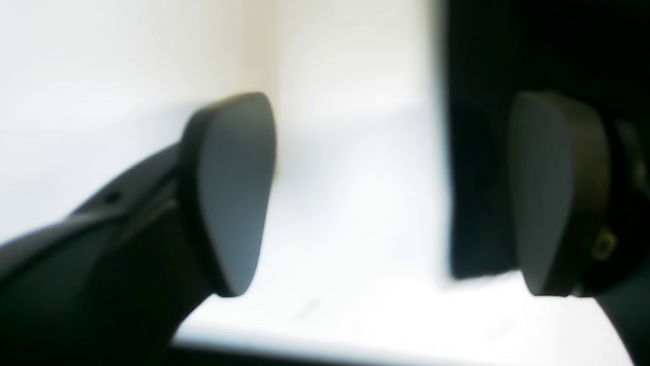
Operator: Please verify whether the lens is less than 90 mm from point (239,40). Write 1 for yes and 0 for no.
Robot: 0
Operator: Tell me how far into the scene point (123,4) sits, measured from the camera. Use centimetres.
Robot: 12.5 cm.
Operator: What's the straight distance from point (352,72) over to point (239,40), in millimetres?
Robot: 30 mm.
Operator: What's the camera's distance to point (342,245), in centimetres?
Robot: 13.1 cm.
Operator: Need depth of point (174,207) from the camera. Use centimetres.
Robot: 8.3 cm.
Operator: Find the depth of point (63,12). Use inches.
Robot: 5.0 in.
